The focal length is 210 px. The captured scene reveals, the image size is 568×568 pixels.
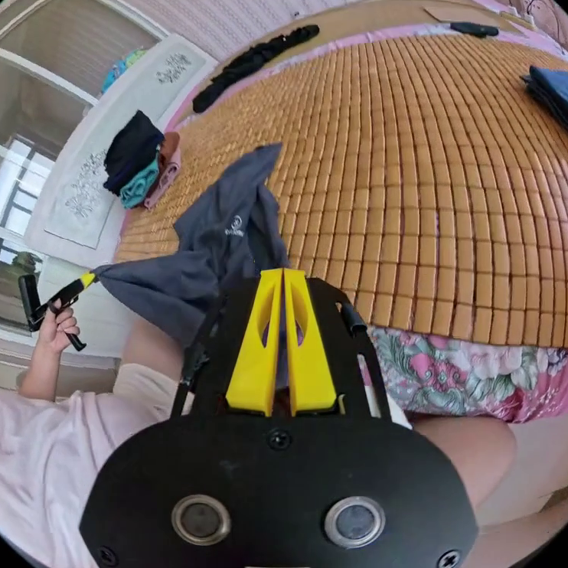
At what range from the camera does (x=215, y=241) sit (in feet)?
1.419

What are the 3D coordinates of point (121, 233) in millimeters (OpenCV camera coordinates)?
(-928, -271, 989)

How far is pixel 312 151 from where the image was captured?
0.390 m

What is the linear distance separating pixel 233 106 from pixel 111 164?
58.6 cm

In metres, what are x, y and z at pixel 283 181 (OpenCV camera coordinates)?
(0.000, -0.212, 0.411)

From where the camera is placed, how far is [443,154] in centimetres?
23.9

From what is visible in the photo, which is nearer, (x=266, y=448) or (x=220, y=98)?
(x=266, y=448)

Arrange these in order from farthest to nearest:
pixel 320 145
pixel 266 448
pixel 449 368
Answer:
pixel 320 145
pixel 449 368
pixel 266 448

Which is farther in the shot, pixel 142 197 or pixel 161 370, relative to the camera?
pixel 142 197

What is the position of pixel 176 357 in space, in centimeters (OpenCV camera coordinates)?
(-27.6, 19.2, 49.6)

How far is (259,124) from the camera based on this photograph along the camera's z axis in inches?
20.39

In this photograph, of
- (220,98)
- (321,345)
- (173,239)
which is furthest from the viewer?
(220,98)

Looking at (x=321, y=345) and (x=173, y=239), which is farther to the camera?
(x=173, y=239)

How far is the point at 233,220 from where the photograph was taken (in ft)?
1.355

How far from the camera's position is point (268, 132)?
48.4 centimetres

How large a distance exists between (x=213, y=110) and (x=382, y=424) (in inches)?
46.06

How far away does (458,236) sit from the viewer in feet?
0.719

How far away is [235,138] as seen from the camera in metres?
0.561

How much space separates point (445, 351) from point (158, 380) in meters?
0.525

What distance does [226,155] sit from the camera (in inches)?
21.86

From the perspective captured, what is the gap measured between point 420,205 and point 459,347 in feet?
0.634

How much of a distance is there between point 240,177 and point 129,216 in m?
0.935

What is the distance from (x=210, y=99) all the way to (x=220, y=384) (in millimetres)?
1282
